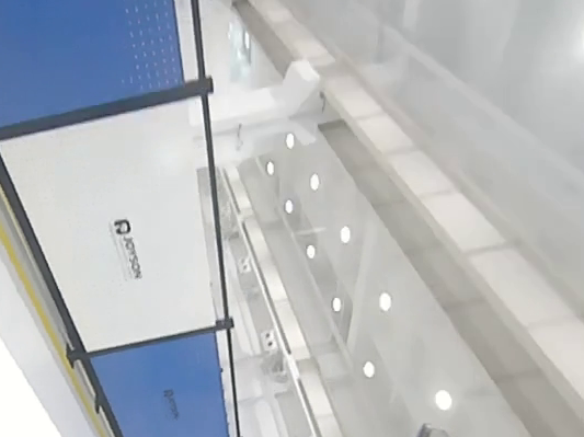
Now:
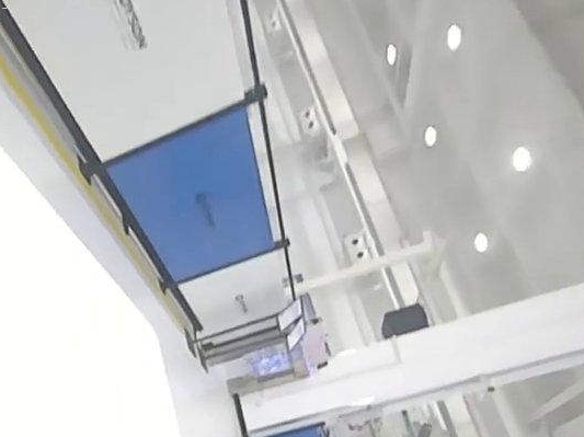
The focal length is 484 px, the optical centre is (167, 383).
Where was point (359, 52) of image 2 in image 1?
[312, 298]
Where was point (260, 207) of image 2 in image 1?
[219, 407]
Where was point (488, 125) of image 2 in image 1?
[414, 369]
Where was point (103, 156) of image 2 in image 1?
[88, 347]
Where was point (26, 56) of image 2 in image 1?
[43, 266]
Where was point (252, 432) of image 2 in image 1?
out of view
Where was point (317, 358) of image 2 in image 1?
out of view
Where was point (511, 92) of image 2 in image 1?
[430, 348]
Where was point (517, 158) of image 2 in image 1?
[440, 398]
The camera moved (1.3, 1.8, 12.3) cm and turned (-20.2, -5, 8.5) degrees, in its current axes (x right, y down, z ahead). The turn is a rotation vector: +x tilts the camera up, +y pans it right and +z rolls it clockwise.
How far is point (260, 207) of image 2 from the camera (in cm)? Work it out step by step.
Same point in image 1: (219, 407)
Lens distortion: small
Without the rotation = (219, 407) rotated by (20.2, 5, -8.5) degrees = (256, 219)
Shift in y = 219 - 207 = 12 px
Pixels from centre = 219 - 383 = -164 px
Depth = (focal length * move down - pixels from centre * move ahead) / shift = (484 * 1.8 - (-164) * 12.3) / 12 = (871.2 - (-2017.2)) / 12 = 2888.4 / 12 = 240.7 cm
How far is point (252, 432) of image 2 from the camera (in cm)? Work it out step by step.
Same point in image 1: out of view, so can't triangulate
Estimated depth ≈ 355.9 cm
